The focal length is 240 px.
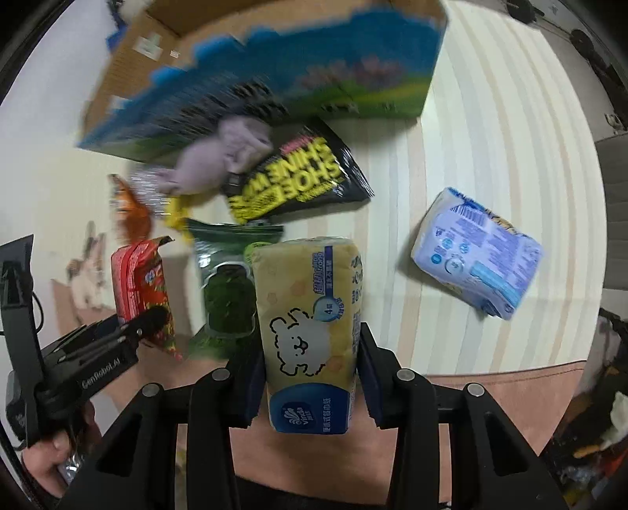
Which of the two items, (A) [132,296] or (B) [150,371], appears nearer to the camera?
(A) [132,296]

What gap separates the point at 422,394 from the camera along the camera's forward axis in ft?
0.200

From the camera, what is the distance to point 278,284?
0.279 ft

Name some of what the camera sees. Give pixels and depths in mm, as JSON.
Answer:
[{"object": "yellow tissue pack", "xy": [309, 314], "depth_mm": 86}, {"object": "green pouch", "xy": [227, 289], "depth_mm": 174}, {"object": "blue-and-green carton", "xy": [275, 86], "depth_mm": 131}, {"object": "black wipes bag", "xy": [289, 181], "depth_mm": 171}, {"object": "pale blue tissue pack", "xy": [479, 255], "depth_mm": 120}]

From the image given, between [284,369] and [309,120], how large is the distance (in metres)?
0.175

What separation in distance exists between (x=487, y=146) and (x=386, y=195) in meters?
0.102

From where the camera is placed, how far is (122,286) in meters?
0.179

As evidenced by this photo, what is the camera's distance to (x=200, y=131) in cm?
18.5

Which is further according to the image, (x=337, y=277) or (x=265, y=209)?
(x=265, y=209)

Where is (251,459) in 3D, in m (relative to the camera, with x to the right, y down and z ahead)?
(-0.076, 0.243, 0.227)

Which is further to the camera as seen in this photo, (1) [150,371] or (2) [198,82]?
(1) [150,371]

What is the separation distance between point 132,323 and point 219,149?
15.8 centimetres

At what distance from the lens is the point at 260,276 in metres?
0.085

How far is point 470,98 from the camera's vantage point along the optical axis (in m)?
0.136

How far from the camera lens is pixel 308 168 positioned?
166 millimetres

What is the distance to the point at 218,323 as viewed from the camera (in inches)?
6.85

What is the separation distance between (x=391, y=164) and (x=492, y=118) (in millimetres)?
111

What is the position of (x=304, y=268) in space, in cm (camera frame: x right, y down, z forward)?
(-0.2, 0.1, 8.4)
